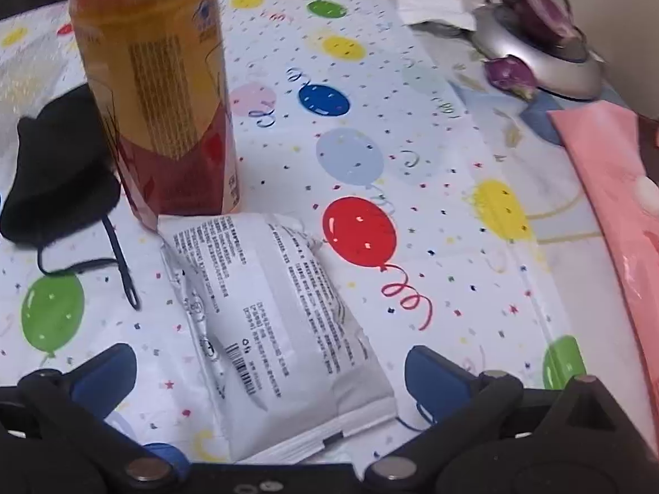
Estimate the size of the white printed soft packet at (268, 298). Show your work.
True span ≈ 11.1 cm
Opposite edges: (239, 213), (320, 449)
Apparent span = √((320 − 239)² + (449 − 213)²) = 250 px
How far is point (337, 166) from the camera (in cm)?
26.4
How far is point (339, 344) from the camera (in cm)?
16.0
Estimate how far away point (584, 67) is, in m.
0.314
